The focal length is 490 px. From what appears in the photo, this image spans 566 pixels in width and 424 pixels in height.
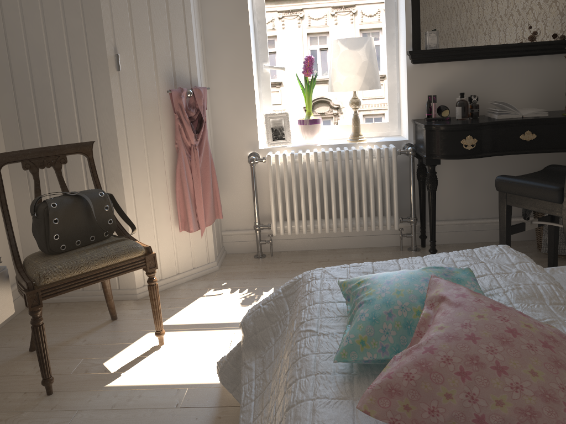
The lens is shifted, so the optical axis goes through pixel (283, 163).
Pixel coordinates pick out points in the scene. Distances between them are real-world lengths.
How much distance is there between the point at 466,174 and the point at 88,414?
245cm

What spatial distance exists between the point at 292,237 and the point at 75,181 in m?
1.38

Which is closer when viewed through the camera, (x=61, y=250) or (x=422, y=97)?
(x=61, y=250)

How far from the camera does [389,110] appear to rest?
329 cm

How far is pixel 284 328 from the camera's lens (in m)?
1.49

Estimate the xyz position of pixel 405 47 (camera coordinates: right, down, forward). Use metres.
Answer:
(0.75, -0.71, 3.01)

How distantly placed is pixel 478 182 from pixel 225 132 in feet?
5.39

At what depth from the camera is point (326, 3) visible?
10.5ft

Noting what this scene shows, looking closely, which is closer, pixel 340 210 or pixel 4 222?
pixel 4 222

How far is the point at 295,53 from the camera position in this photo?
10.8ft

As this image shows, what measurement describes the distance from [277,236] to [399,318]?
7.26 feet

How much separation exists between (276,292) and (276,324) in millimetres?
120

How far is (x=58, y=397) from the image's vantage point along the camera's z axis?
1.84 metres

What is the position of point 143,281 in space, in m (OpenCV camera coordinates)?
(-0.77, 0.66, 2.69)

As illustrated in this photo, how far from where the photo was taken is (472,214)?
314 cm

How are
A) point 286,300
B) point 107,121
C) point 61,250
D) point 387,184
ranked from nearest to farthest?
point 286,300 → point 61,250 → point 107,121 → point 387,184

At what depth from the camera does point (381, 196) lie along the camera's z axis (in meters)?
2.99

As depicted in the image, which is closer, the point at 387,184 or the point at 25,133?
the point at 25,133

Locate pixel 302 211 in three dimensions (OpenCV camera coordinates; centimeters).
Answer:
(12, 30, 303)

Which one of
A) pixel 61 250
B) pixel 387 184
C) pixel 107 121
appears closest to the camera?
pixel 61 250

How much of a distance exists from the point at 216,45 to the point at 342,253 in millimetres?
1542

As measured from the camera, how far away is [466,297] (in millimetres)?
956

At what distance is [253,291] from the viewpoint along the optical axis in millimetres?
2653
